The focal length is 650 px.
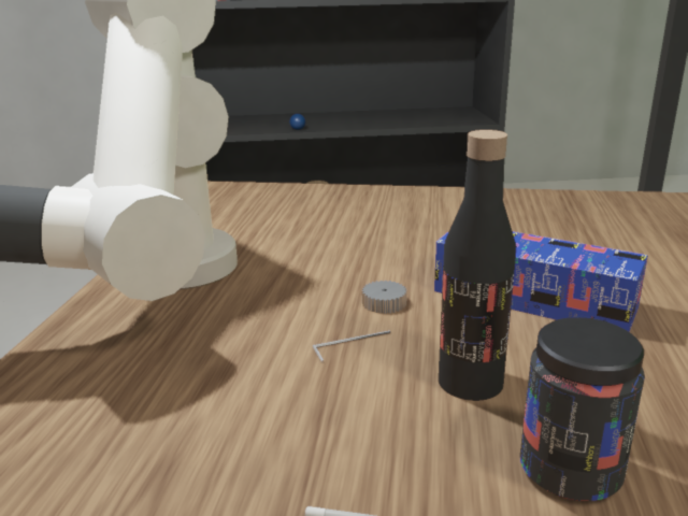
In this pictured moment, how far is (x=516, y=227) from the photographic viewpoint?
0.96m

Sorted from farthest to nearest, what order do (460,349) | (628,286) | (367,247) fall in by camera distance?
1. (367,247)
2. (628,286)
3. (460,349)

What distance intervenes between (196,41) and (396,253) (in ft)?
1.21

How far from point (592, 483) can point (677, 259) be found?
0.50m

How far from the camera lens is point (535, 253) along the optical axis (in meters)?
0.71

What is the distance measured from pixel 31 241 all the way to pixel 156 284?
11.6 cm

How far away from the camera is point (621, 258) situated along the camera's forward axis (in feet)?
2.27

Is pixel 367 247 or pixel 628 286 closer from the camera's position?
pixel 628 286

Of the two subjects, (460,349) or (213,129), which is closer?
(460,349)

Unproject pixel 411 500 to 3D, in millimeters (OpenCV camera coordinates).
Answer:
(48, 175, 467)

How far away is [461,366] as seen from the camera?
564 millimetres

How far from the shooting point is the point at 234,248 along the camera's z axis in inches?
32.82

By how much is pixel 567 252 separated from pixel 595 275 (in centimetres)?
5.4

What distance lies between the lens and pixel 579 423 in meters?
0.43

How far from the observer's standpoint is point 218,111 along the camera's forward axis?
2.458 ft

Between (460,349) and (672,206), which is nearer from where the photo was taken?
(460,349)

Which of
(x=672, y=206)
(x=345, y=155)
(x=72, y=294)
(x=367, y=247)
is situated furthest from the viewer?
(x=72, y=294)

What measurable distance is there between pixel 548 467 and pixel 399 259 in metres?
0.43

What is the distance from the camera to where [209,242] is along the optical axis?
2.687 ft

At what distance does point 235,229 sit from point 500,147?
1.817 ft

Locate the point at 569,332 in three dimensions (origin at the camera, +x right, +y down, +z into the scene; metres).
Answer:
(0.159, 0.053, 0.457)

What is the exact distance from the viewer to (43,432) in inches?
21.48

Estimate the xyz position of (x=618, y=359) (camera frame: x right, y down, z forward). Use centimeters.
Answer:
(18.0, 6.6, 42.4)
